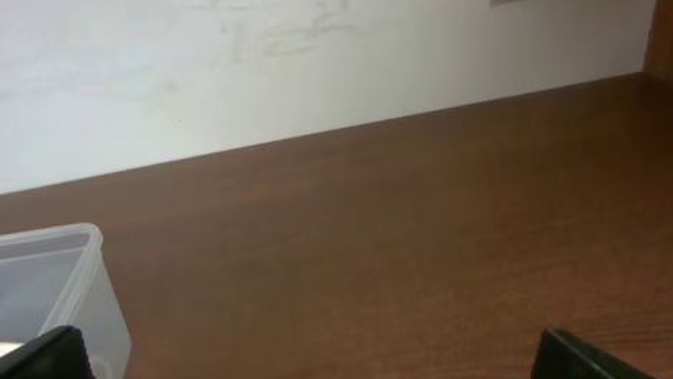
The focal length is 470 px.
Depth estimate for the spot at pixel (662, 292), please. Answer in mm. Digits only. 328
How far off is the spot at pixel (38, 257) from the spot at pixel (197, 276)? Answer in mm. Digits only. 132
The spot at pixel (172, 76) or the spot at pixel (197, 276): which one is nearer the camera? spot at pixel (197, 276)
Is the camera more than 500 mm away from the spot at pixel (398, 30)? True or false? true
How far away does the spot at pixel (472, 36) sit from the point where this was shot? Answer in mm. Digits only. 614
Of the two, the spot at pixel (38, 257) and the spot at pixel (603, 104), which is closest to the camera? spot at pixel (38, 257)
